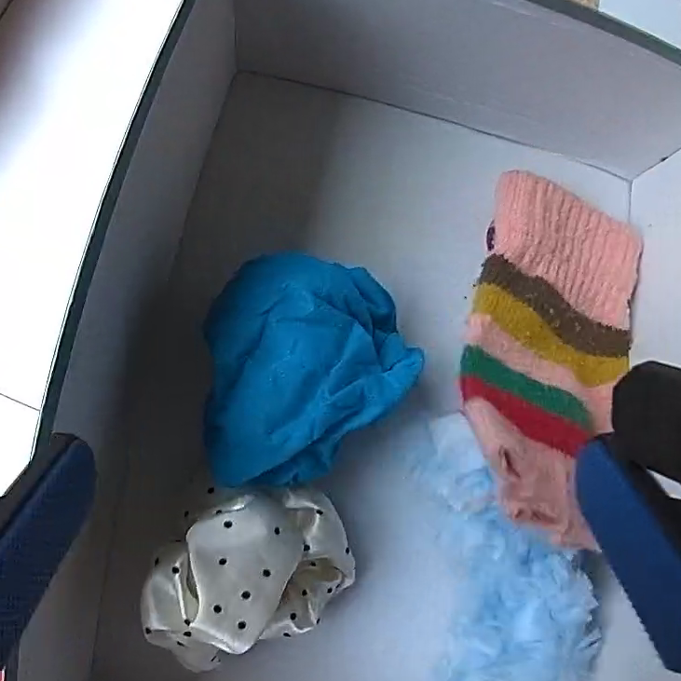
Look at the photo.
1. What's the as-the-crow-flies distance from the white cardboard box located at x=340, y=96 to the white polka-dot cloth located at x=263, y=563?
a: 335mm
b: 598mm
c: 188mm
c
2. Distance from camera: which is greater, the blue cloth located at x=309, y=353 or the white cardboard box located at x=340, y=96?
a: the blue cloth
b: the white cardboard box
b
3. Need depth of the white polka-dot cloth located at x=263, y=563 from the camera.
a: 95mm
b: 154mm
b
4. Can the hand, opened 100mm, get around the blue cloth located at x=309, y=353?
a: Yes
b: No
a
